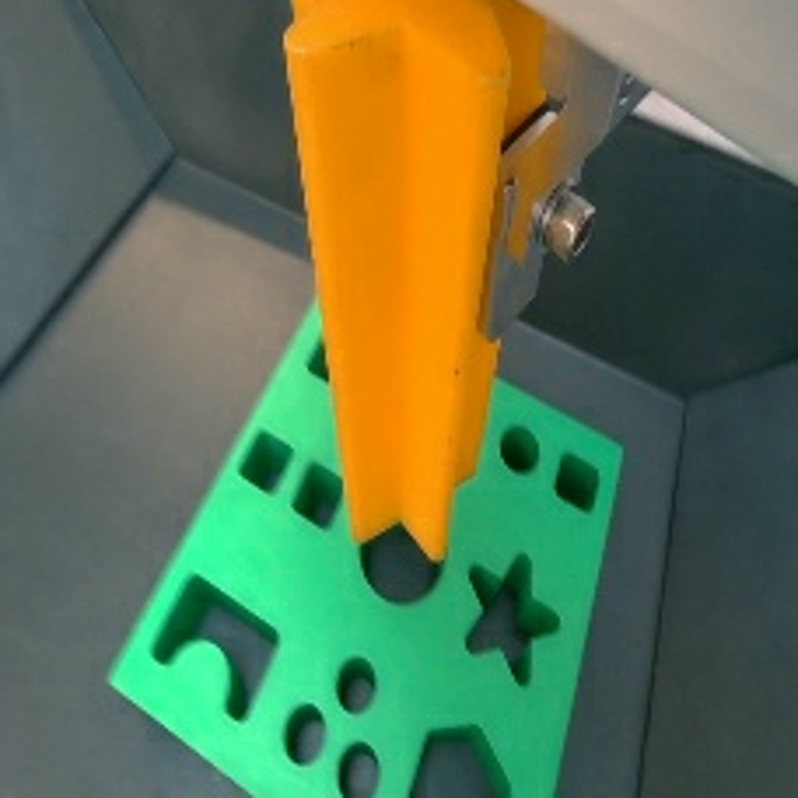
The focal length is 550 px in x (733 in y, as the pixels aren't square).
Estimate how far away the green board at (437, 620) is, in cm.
30.4
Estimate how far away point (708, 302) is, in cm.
39.1
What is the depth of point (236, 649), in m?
0.34
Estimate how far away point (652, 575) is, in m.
0.38
